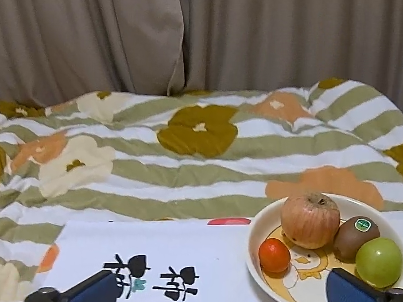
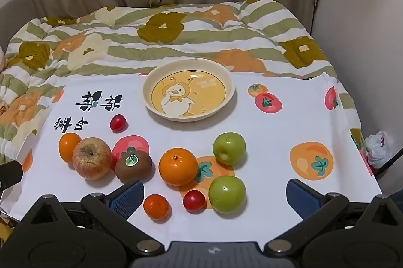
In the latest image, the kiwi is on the left.
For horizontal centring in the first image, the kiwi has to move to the left.
